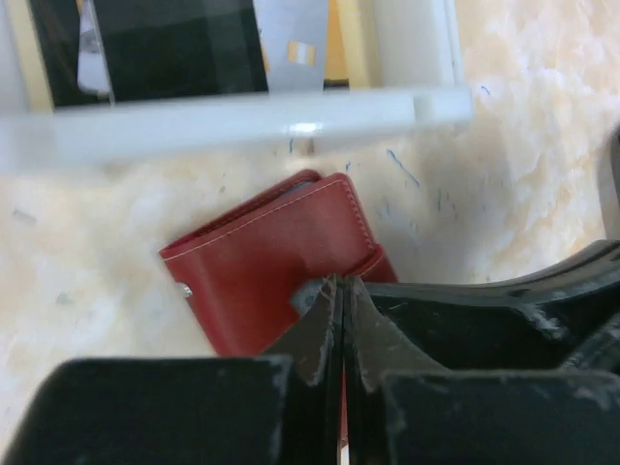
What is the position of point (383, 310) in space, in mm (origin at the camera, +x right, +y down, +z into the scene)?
(26, 28, 148)

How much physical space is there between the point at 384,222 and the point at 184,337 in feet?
0.327

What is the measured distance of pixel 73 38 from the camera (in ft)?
0.464

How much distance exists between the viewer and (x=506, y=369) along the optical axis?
5.16 inches

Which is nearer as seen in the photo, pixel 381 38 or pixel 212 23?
pixel 212 23

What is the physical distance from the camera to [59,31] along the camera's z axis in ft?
0.462

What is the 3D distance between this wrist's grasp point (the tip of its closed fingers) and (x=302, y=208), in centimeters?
3.6

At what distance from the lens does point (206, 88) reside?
15.4 centimetres

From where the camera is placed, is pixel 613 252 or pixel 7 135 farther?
pixel 613 252

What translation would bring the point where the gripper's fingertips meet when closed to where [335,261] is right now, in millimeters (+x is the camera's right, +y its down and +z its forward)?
(-2, -8, 22)

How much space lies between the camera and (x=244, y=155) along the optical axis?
0.173 metres

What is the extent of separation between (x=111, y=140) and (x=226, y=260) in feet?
0.256

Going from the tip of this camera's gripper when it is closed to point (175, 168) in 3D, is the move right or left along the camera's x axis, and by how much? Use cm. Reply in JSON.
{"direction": "left", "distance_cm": 6.3}

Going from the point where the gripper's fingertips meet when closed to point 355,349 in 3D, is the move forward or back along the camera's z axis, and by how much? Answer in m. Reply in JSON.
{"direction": "back", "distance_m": 0.063}

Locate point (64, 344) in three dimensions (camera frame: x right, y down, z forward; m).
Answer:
(-0.087, 0.040, 0.155)

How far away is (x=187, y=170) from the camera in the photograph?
0.166 metres

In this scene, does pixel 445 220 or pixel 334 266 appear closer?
pixel 334 266

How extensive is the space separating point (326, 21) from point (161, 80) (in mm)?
70

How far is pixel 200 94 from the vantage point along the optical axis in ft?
0.503

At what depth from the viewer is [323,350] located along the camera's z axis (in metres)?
0.085

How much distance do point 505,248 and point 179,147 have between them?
0.624ft

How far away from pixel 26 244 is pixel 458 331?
0.150 meters

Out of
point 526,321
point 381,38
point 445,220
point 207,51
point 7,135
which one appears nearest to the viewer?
point 7,135

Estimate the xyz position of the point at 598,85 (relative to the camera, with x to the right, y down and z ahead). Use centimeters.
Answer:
(17.7, -9.0, 24.1)

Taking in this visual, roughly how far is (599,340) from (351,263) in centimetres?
9.1

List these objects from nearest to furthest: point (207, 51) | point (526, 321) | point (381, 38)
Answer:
point (526, 321), point (207, 51), point (381, 38)

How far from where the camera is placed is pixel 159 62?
14.8cm
